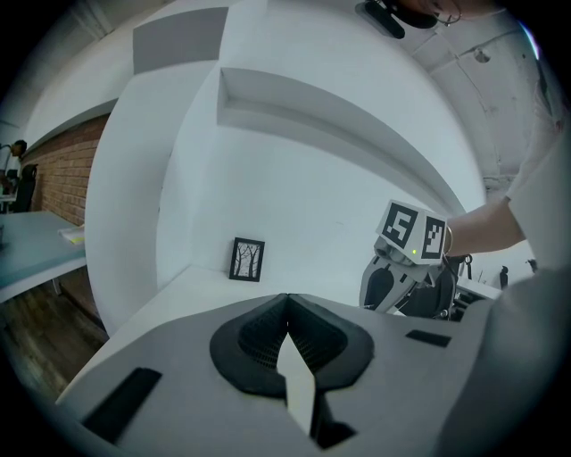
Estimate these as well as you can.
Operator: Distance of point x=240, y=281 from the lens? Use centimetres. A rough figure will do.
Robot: 45 centimetres.
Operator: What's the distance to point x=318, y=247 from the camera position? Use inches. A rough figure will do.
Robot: 22 inches.
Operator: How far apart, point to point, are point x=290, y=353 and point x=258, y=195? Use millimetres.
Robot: 475 millimetres.
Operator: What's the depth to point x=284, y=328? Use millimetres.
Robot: 95 millimetres.
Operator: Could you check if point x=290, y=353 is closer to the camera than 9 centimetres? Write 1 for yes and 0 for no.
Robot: 0
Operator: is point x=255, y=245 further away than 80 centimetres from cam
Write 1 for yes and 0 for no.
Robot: 0
